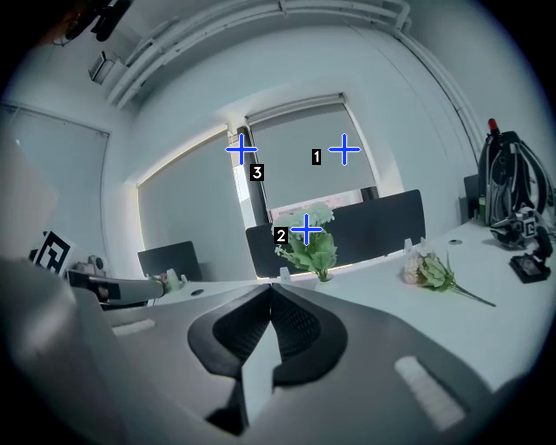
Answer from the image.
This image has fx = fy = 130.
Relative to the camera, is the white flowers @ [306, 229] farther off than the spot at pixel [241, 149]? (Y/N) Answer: N
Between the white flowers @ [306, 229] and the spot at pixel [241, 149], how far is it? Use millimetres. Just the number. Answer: 864
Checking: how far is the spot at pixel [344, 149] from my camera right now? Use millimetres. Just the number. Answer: 691
